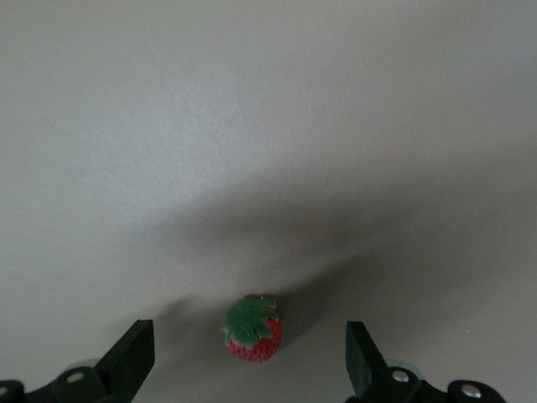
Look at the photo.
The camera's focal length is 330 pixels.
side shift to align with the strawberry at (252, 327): 0.001 m right.
